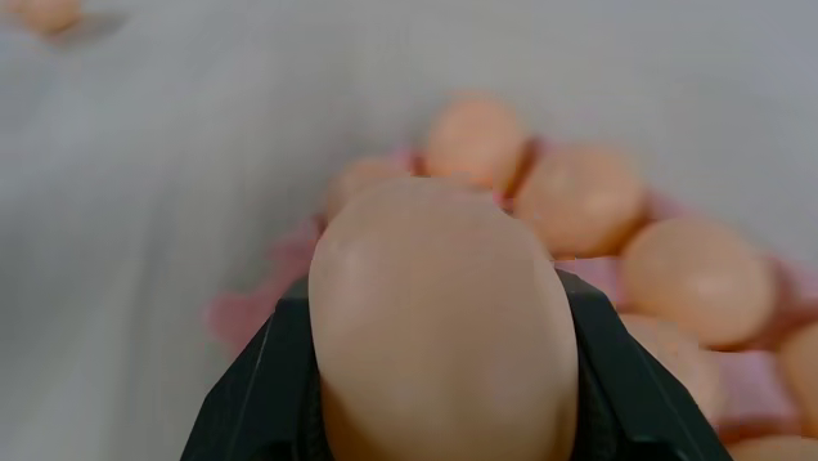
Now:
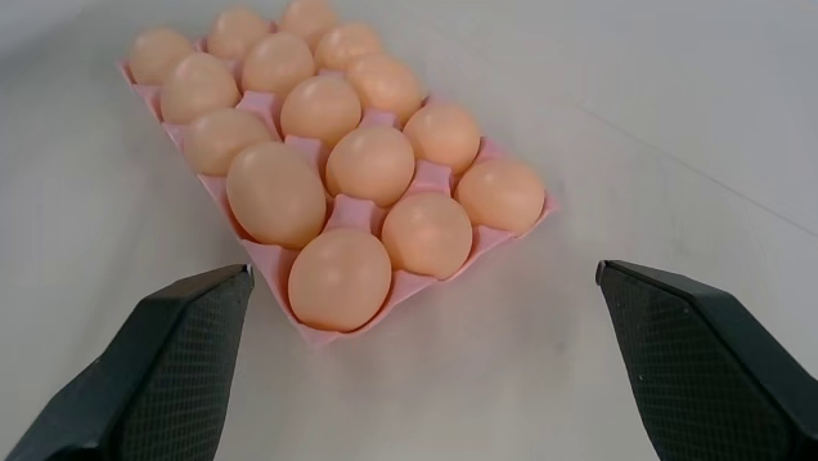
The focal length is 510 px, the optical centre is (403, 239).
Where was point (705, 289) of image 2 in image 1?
on the gripper
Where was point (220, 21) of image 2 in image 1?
[347, 185]
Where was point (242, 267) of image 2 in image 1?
on the gripper
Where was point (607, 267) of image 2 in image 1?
on the gripper
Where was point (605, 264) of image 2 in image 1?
on the gripper
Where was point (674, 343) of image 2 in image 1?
on the gripper
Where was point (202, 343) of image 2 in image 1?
on the gripper
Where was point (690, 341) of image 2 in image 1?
on the gripper
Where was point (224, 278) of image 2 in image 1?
on the gripper
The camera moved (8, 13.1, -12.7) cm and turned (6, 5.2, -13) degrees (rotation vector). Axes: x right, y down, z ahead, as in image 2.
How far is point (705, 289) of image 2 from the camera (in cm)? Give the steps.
Same point in image 1: it moves with the camera, so can't triangulate
Estimated depth ≈ 7.7 cm
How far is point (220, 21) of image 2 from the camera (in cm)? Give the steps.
Same point in image 1: (347, 185)
Lens distortion: small
Without the rotation = (347, 185) rotated by (-6, -5.2, 13) degrees = (308, 221)
Parallax in y = 221 − 21 = 200 px
Pixels from centre = 221 − 239 = -18 px
Depth = (focal length × move down − pixels from centre × move ahead) / parallax = (510 × 13.1 − (-18) × (-12.7)) / 200 = (6681 − 228.6) / 200 = 6452.4 / 200 = 32.3 cm
